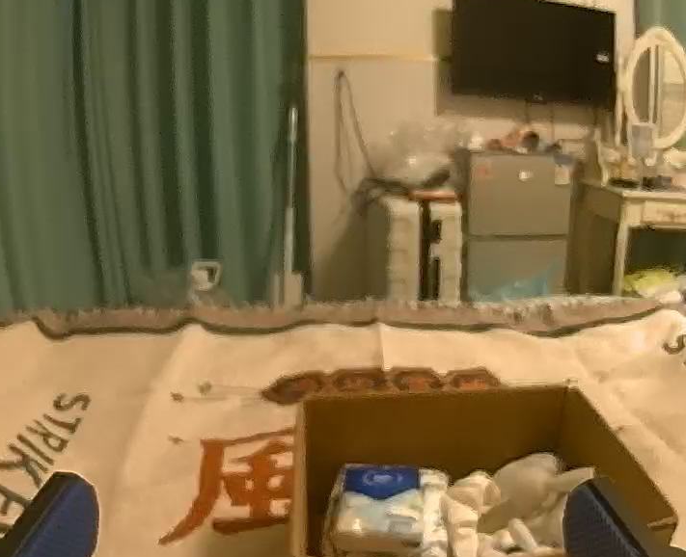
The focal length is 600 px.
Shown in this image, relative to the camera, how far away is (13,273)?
1.570m

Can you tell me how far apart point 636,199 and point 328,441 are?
1.887 meters

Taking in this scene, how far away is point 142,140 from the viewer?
2.193 metres

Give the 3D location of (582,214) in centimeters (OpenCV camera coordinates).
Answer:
(92.8, -25.8, 218.0)

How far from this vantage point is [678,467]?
1.450ft

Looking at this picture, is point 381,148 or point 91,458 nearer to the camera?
point 91,458

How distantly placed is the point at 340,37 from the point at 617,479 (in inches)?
82.36

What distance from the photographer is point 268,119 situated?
7.354ft

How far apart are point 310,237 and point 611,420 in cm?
185.0

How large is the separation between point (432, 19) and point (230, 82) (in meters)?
0.815

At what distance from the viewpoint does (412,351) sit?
26.90 inches

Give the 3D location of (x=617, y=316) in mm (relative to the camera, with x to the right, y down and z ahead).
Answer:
(382, 49, 769)

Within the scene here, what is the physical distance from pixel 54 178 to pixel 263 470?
5.846 feet

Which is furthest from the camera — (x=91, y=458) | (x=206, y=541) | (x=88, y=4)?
(x=88, y=4)

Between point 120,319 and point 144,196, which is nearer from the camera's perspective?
point 120,319

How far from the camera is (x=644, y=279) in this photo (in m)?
2.102

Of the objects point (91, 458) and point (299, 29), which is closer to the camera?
point (91, 458)

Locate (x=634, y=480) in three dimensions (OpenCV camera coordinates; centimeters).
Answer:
(18.2, 12.2, 32.3)

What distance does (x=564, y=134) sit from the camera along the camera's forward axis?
2247 mm

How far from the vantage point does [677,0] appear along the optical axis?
2.084m

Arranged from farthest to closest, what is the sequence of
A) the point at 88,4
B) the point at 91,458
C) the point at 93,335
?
the point at 88,4, the point at 93,335, the point at 91,458

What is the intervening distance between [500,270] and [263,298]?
0.942 metres

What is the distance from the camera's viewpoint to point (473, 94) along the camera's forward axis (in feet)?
7.135
